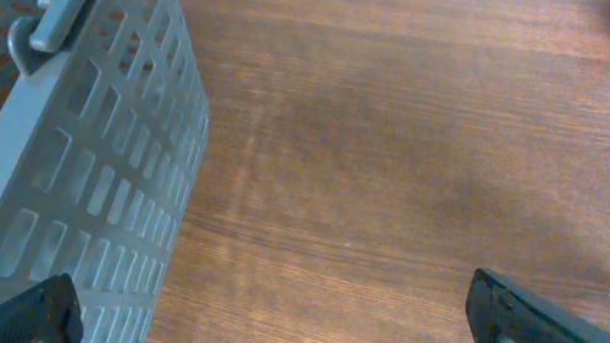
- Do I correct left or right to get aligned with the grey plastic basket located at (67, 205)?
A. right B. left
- B.
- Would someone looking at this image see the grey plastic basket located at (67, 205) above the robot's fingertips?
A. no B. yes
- B.
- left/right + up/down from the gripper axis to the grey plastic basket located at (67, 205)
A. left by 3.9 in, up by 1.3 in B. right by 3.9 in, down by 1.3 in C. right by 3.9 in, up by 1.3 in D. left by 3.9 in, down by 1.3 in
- D.
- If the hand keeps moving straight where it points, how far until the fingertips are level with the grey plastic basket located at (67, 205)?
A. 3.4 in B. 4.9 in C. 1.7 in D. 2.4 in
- A.
